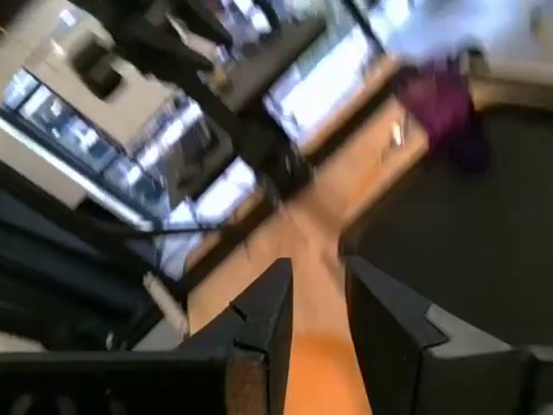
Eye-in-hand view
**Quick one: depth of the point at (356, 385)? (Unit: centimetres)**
~44.4 cm

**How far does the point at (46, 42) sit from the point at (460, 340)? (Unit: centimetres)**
~383.5 cm

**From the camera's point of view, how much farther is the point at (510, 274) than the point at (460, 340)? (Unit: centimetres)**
~33.9 cm

